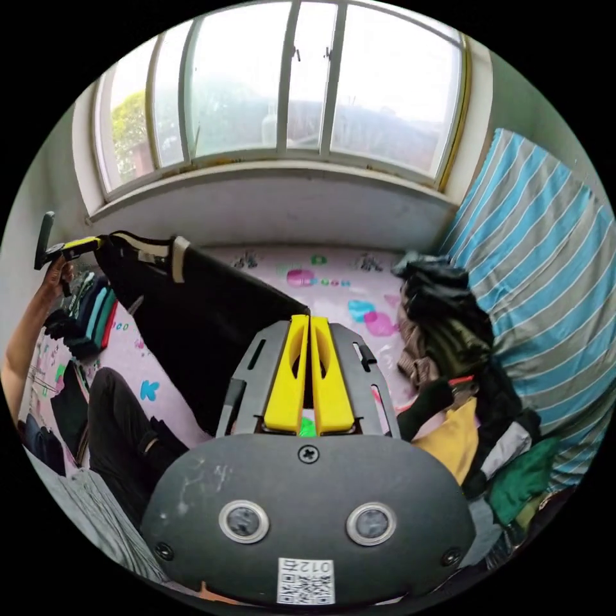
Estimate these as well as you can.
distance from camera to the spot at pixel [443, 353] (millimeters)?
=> 649 millimetres
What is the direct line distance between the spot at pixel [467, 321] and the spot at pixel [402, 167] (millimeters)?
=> 1186 millimetres
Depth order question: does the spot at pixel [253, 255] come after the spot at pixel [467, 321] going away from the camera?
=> yes
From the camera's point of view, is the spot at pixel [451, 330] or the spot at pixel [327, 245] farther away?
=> the spot at pixel [327, 245]
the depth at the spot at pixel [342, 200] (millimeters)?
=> 1030 millimetres
